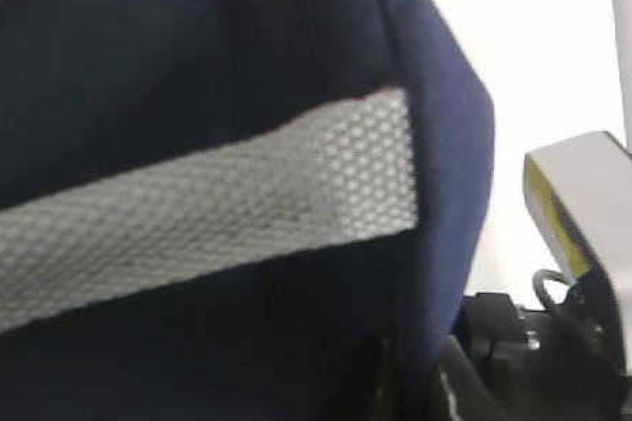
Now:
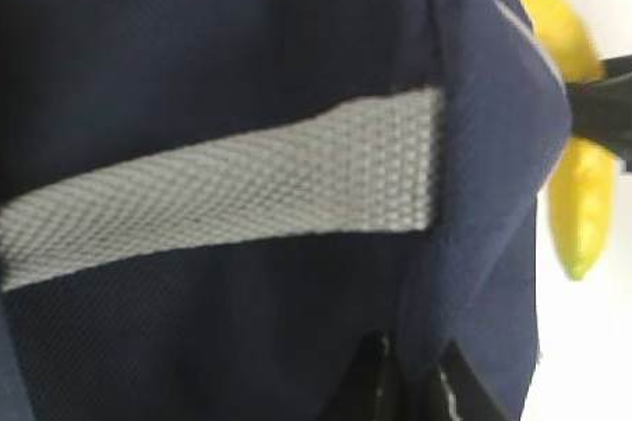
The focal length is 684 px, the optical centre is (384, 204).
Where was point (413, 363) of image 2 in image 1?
on the gripper
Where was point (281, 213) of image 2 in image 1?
moved
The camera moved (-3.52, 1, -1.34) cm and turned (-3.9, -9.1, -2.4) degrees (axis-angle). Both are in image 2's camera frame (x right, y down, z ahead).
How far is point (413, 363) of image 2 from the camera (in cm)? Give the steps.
Same point in image 1: it moves with the camera, so can't triangulate
Depth by eye ≈ 10.2 cm
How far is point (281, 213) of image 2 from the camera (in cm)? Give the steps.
Same point in image 1: it moved, so can't triangulate
Depth by eye ≈ 10.4 cm
